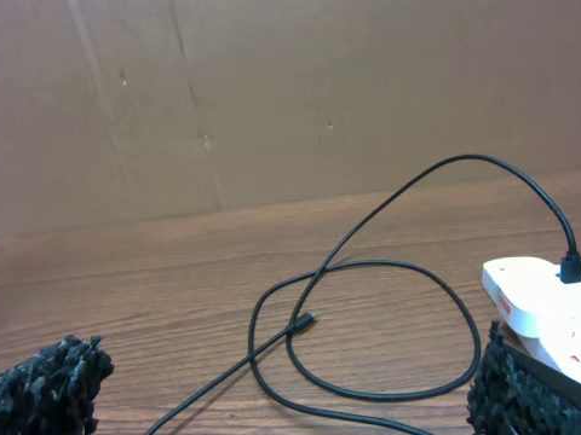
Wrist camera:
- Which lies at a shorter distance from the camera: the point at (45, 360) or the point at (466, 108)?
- The point at (45, 360)
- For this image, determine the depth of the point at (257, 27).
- About 53.9 centimeters
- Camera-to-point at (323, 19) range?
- About 53.0 centimeters
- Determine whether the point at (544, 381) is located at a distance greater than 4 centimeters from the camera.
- Yes
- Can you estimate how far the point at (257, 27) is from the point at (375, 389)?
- About 47.5 centimeters
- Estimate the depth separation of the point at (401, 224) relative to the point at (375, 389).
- About 22.2 centimeters
